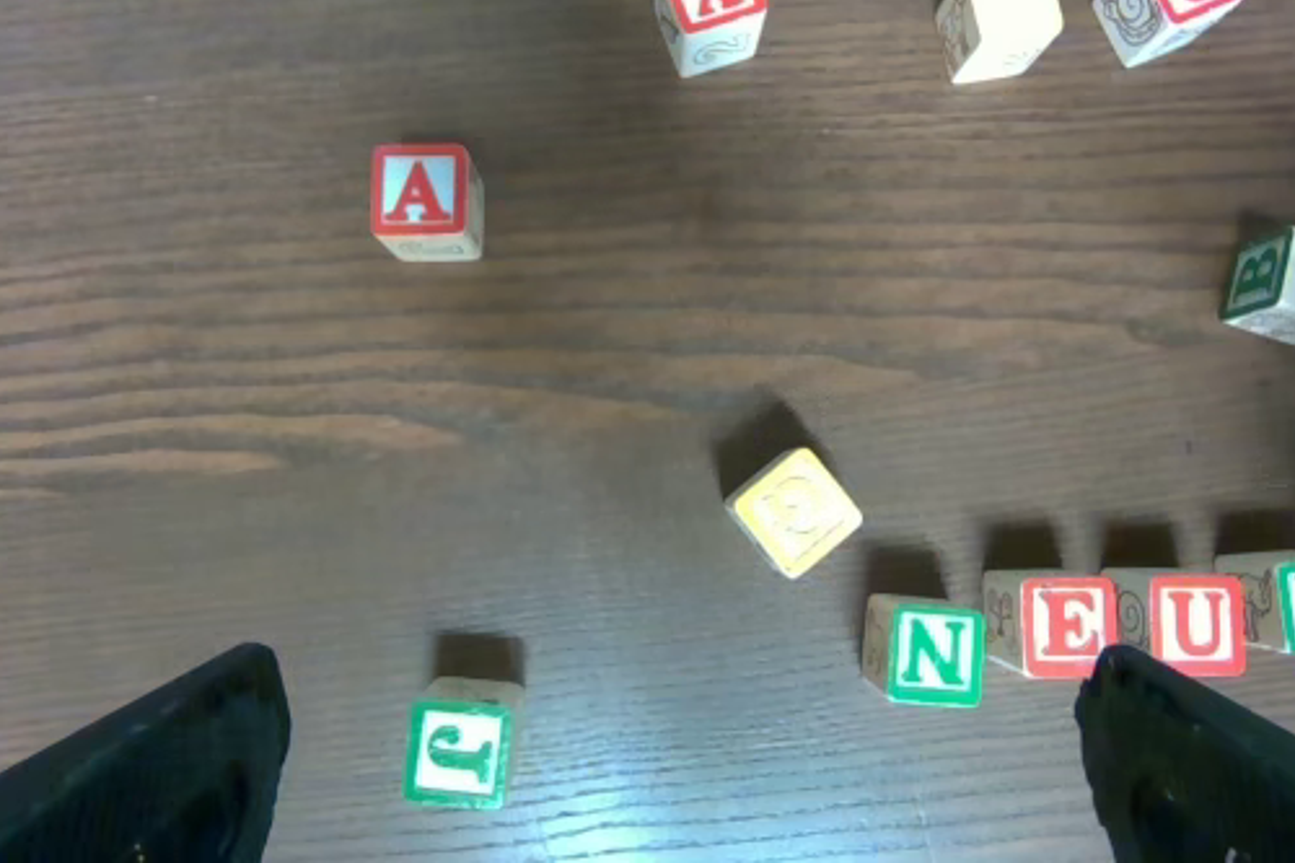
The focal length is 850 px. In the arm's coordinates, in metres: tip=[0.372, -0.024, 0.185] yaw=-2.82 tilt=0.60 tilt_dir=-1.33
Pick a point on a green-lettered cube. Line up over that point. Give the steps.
Green-lettered cube: at (920, 641)
Going straight down, the gripper lands at: (639, 579)
Gap right in the image: about 0.086 m
Gap up in the image: about -0.016 m
Image right, in the arm's axes = (cos(yaw), sin(yaw)) = (cos(-2.82), sin(-2.82)) = (-0.949, -0.316)
Image up, in the arm's axes = (-sin(yaw), cos(yaw)) = (0.316, -0.949)
Move = gap right * image right + gap up * image up = 0.086 * (-0.949, -0.316) + (-0.016) * (0.316, -0.949) = (-0.087, -0.012) m
Target = tip + move = (0.372, -0.024) + (-0.087, -0.012) = (0.285, -0.036) m
Length of the move = sqrt((-0.087)^2 + (-0.012)^2) = 0.088 m
Already lined up (within 0.02 m)? 0.088 >= 0.02, so no
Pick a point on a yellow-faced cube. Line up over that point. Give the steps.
Yellow-faced cube: at (793, 511)
Going straight down, the gripper lands at: (639, 579)
Gap right in the image: about 0.046 m
Gap up in the image: about 0.022 m
Image right, in the arm's axes = (cos(yaw), sin(yaw)) = (cos(-2.82), sin(-2.82)) = (-0.949, -0.316)
Image up, in the arm's axes = (-sin(yaw), cos(yaw)) = (0.316, -0.949)
Move = gap right * image right + gap up * image up = 0.046 * (-0.949, -0.316) + 0.022 * (0.316, -0.949) = (-0.037, -0.035) m
Target = tip + move = (0.372, -0.024) + (-0.037, -0.035) = (0.335, -0.059) m
Length of the move = sqrt((-0.037)^2 + (-0.035)^2) = 0.051 m
Already lined up (within 0.02 m)? 0.051 >= 0.02, so no
